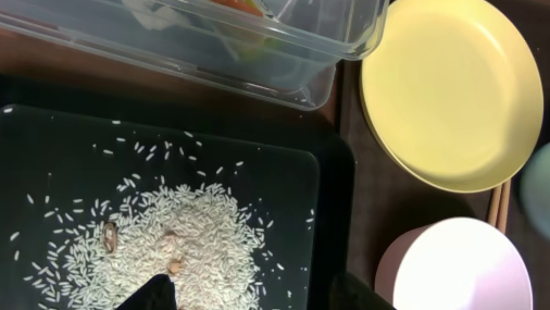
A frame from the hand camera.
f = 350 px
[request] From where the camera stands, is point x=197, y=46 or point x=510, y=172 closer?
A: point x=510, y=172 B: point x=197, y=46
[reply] B
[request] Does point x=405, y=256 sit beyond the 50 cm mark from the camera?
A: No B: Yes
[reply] A
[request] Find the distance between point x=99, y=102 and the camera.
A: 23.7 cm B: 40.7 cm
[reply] A
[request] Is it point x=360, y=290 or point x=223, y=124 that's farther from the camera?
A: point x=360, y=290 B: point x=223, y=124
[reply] B
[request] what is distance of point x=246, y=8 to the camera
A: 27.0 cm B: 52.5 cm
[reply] A
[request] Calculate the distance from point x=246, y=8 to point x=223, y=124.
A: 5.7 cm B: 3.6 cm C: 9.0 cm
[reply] C
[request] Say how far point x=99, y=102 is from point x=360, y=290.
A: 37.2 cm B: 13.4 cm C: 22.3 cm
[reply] C
